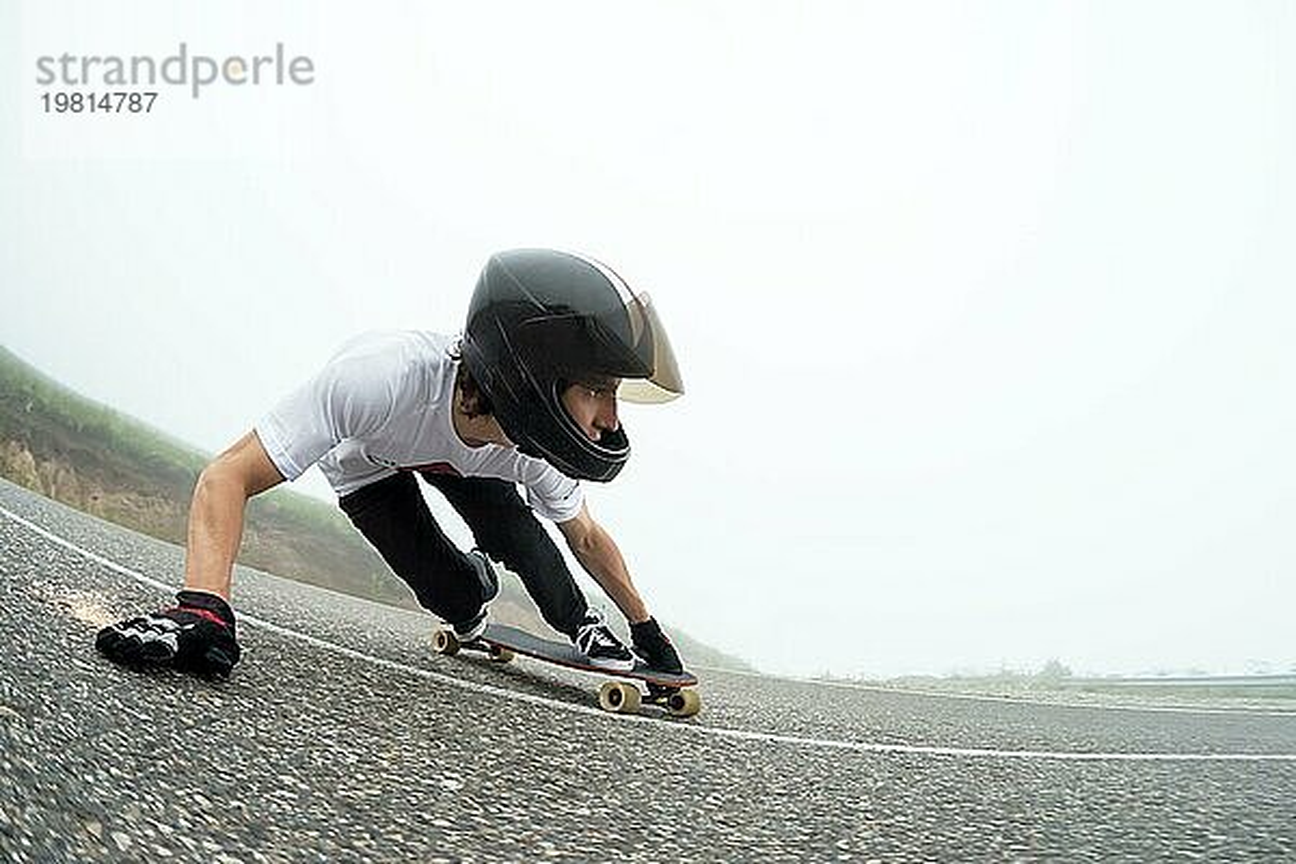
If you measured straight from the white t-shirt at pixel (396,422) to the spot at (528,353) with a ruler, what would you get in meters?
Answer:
0.27 m
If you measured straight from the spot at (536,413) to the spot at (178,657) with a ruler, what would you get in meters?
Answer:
0.63 m
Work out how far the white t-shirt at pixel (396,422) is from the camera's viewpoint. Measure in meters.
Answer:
2.34 m
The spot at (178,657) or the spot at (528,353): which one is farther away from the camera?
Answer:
the spot at (528,353)
